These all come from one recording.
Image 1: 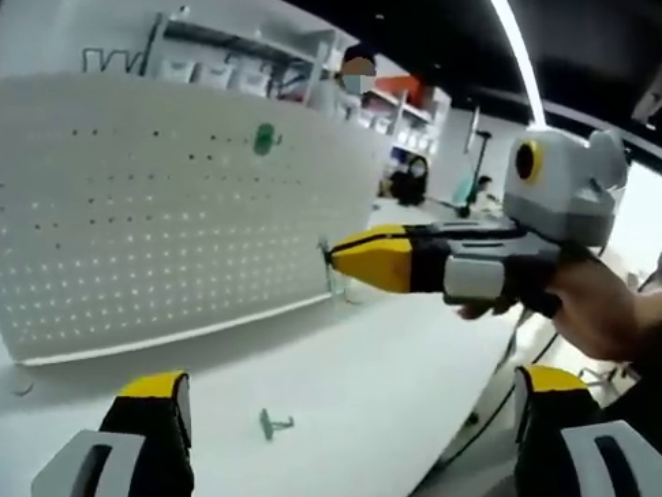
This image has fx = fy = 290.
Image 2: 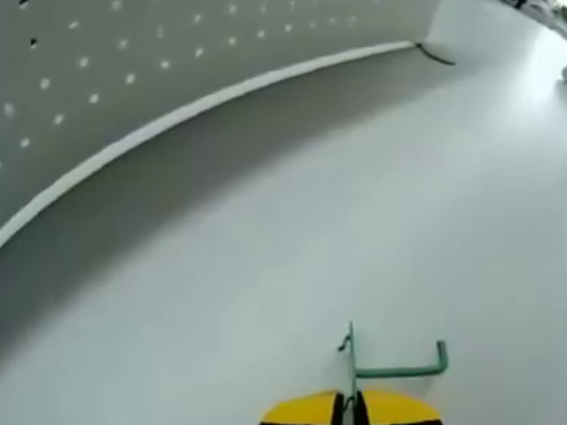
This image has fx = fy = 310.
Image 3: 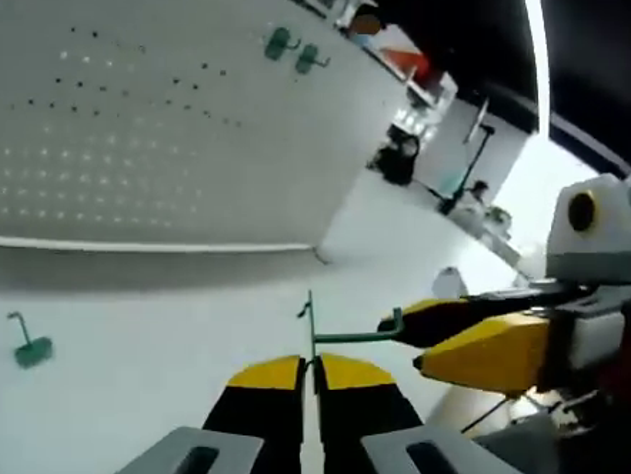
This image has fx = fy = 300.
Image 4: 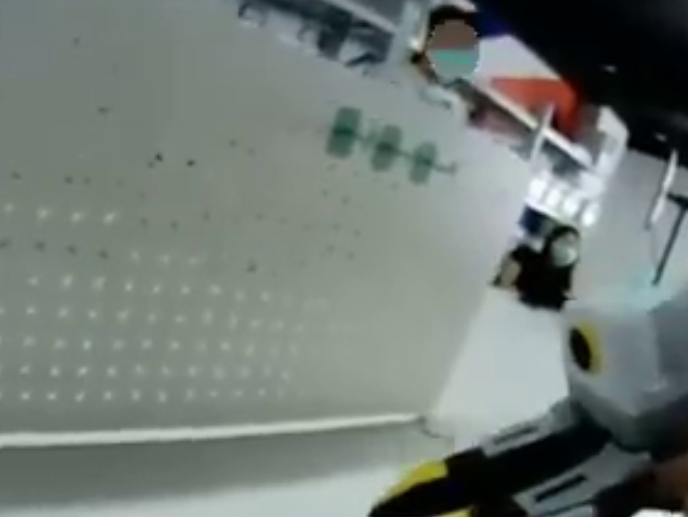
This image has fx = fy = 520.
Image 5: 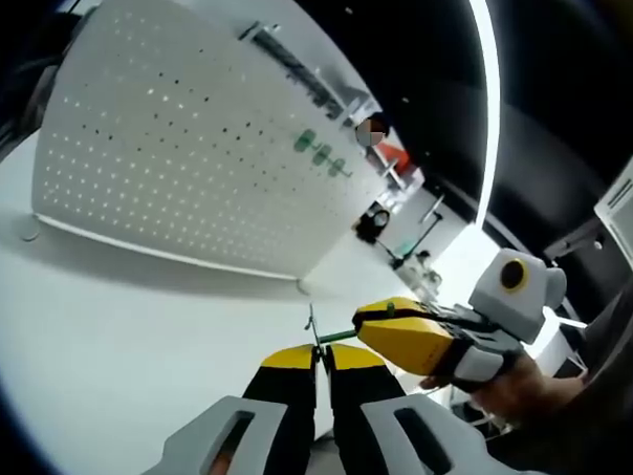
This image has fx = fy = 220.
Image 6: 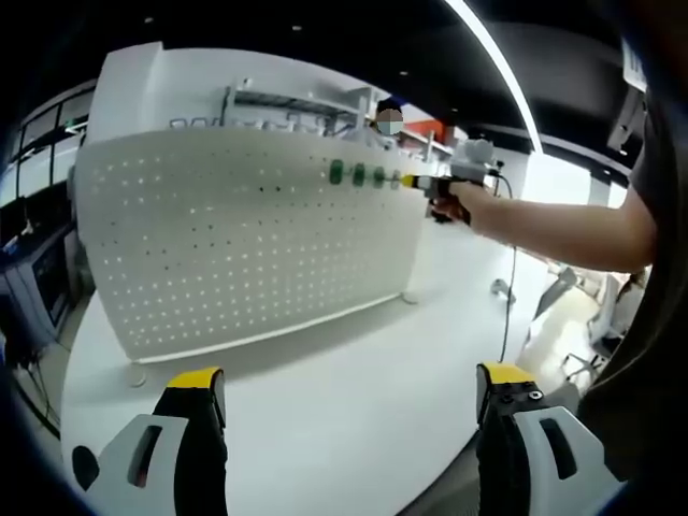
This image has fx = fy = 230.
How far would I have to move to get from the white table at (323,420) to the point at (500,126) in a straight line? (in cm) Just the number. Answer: 541.0
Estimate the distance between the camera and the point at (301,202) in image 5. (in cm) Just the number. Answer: 45.6
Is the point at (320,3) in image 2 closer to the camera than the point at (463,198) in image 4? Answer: Yes
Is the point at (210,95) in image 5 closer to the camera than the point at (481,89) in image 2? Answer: Yes
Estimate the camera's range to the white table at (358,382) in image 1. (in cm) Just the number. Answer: 42.3
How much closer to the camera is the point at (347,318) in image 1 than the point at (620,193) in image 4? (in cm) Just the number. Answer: 454.7
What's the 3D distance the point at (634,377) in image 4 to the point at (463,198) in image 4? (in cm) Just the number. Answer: 39.7
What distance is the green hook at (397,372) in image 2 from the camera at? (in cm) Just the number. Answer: 12.1
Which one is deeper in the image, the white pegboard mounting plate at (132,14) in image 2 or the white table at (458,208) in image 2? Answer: white table
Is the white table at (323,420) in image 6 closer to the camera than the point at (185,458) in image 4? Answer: Yes
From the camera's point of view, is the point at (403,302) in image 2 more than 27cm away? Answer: No
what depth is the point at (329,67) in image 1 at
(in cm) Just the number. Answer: 245.8
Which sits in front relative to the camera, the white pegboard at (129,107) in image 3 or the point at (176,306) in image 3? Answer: white pegboard at (129,107) in image 3
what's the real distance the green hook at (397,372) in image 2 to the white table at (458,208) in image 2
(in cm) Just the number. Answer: 11.5
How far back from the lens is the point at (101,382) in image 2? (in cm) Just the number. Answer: 11.5
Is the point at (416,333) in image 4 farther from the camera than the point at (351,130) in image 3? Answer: Yes
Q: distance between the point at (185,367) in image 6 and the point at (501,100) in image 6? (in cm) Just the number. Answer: 454.8
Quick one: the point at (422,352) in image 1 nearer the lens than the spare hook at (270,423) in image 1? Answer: No
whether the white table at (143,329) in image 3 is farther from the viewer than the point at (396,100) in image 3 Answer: No
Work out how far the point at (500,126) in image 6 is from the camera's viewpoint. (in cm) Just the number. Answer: 333.4
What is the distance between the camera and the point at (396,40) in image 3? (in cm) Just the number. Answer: 359.3
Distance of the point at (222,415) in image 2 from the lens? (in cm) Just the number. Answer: 11.1
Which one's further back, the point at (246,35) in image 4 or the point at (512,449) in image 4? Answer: point at (246,35) in image 4
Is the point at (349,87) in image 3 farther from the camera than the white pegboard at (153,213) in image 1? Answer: Yes
